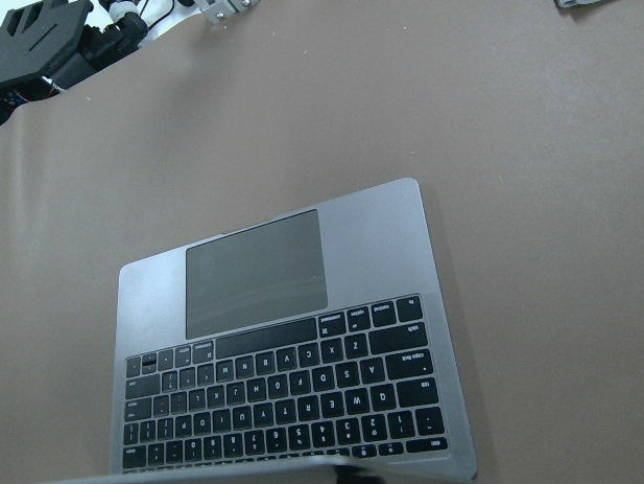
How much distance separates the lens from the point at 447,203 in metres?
0.361

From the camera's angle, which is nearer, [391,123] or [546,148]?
[546,148]

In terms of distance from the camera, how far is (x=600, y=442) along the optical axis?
27.8 cm

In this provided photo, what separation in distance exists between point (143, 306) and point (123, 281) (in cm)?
4.2

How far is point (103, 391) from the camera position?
45.0 cm

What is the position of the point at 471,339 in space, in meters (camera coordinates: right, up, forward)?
(0.100, -0.065, 0.324)

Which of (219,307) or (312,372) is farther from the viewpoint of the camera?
(219,307)

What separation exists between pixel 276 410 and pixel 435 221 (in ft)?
0.604

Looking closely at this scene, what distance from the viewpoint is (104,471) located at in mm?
422

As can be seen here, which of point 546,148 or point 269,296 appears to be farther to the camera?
point 269,296

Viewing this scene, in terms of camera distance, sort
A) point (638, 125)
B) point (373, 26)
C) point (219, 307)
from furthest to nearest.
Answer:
1. point (373, 26)
2. point (219, 307)
3. point (638, 125)

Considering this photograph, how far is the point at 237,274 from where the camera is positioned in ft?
1.355

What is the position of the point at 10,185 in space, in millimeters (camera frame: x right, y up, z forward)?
(-404, 73, 623)

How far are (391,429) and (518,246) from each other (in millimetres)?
149

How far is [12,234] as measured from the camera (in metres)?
0.590

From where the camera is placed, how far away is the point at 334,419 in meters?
0.339

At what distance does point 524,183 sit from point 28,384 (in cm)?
51.0

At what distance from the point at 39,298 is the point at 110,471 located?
0.224 m

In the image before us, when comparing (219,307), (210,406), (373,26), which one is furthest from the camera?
(373,26)

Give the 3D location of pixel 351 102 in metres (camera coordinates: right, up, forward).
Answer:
(0.026, 0.123, 0.428)

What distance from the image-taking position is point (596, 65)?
344mm

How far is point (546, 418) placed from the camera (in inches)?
11.52

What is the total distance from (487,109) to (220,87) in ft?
0.911
